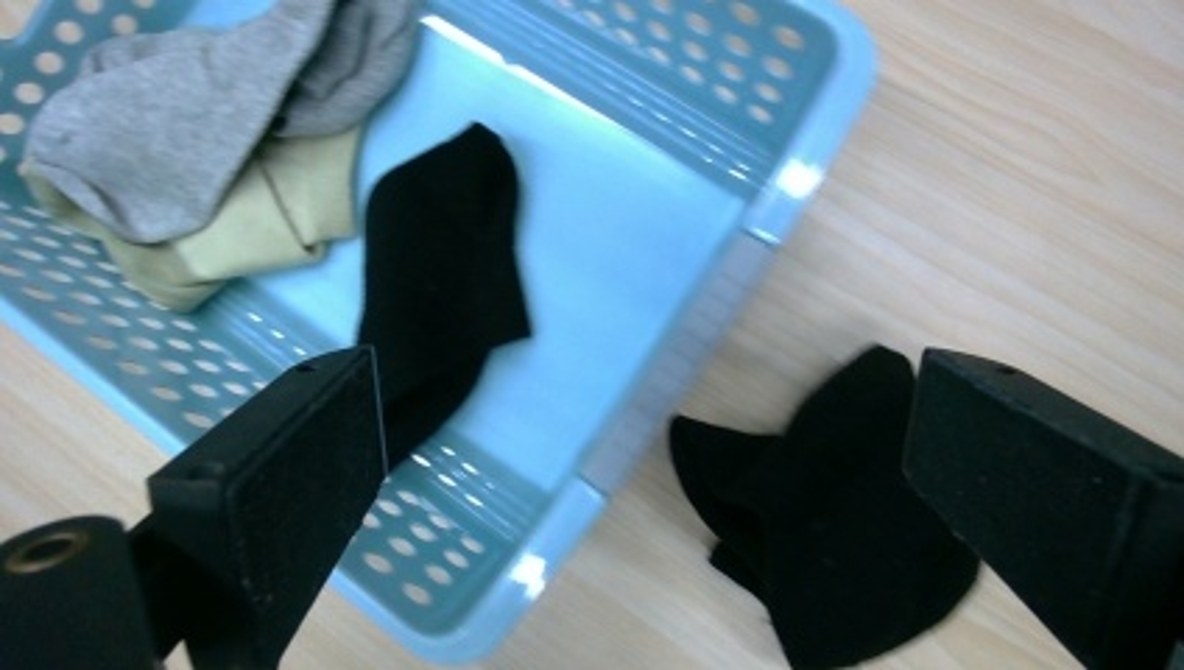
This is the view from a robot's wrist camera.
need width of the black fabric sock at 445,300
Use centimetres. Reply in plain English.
Edge to edge, the black fabric sock at 445,300 spans 6 centimetres.

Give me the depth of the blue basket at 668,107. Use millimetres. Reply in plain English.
The z-distance from the camera to the blue basket at 668,107 is 247 millimetres.

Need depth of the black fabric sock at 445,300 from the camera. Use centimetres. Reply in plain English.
In this image, the depth of the black fabric sock at 445,300 is roughly 23 centimetres.

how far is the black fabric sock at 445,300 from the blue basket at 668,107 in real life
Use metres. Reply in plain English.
The vector from the blue basket at 668,107 to the black fabric sock at 445,300 has a length of 0.12 metres.

